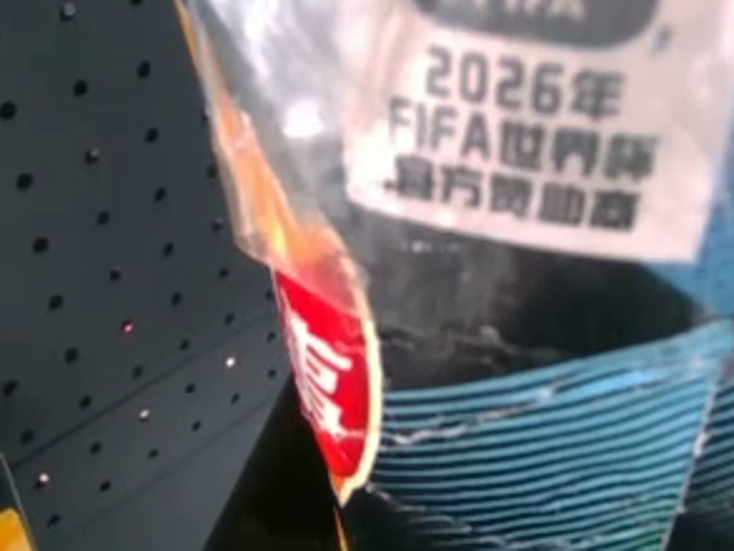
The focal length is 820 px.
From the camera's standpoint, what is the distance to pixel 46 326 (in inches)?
11.87

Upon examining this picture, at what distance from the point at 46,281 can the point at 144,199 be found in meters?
0.04

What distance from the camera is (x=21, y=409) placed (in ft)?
1.00

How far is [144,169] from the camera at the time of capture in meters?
0.31

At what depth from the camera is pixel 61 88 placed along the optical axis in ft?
0.91

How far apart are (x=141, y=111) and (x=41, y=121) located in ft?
0.12

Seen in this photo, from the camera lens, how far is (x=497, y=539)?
0.192 ft

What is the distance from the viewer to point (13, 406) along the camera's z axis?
30.2 cm

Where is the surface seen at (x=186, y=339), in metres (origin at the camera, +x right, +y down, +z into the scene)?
(-0.075, 0.027, 0.349)

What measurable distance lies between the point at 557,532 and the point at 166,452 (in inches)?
12.85

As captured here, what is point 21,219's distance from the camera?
28.2 centimetres

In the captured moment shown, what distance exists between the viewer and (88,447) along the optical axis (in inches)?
12.97

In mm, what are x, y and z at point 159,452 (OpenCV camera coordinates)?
(-89, 77, 359)

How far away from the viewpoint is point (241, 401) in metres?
0.39

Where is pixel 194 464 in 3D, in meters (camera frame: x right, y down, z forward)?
(-0.078, 0.087, 0.377)
